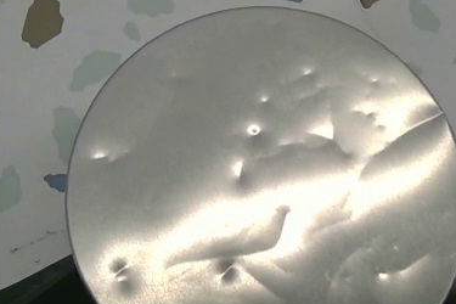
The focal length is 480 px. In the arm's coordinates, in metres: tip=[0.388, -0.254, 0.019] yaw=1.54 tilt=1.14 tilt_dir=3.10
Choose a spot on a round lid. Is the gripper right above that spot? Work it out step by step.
Round lid: pixel (268, 208)
Where the gripper would land: (245, 257)
Error right in the picture ≈ 0.005 m
Error up in the picture ≈ 0.001 m
Picture right, in the arm's axes = (cos(yaw), sin(yaw)) = (cos(1.54), sin(1.54)) = (0.031, 1.000)
Picture up, in the arm's axes = (-sin(yaw), cos(yaw)) = (-1.000, 0.031)
Move = error right × picture right + error up × picture up = 0.005 × (0.031, 1.000) + 0.001 × (-1.000, 0.031) = (-0.001, 0.005) m
New position = tip + move = (0.388, -0.254) + (-0.001, 0.005) = (0.387, -0.249) m
Length of the move = √((-0.001)² + 0.005²) = 0.005 m
Lined up (within 0.02 m)? 0.005 < 0.02, so yes
